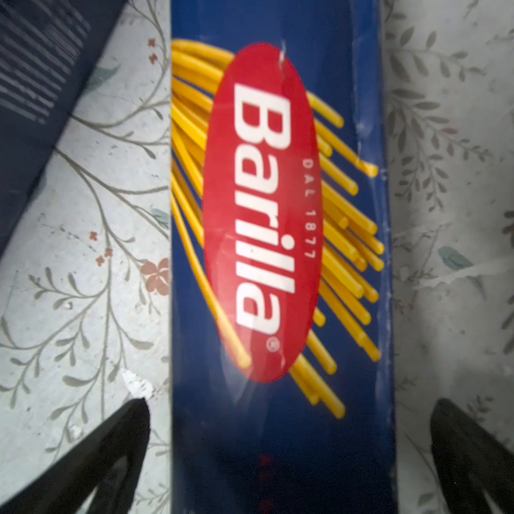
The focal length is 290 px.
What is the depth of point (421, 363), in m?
0.112
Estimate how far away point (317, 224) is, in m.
0.079
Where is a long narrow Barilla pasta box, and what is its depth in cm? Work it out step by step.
Pixel: (279, 266)
Endpoints: (173, 257), (390, 256)
Apparent size = √((390 − 173)² + (257 − 256)²) = 217 px
Physical size ≈ 6.1 cm
Distance from the camera = focal length × physical size ÷ apparent size = 290 × 6.1 ÷ 217 = 8.2 cm
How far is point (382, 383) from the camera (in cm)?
7.7
